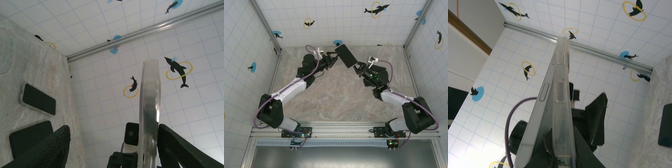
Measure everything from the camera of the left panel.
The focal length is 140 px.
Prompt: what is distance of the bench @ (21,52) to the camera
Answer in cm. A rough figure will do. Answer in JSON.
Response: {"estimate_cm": 45}

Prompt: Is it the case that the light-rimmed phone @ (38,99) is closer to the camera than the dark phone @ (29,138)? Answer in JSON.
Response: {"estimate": false}

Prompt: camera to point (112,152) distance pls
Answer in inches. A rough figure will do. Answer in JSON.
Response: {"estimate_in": 28}

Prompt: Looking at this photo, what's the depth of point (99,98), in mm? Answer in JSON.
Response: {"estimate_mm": 771}

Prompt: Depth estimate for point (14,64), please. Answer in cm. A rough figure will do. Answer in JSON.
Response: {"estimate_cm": 41}

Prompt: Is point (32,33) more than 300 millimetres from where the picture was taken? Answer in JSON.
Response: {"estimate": true}

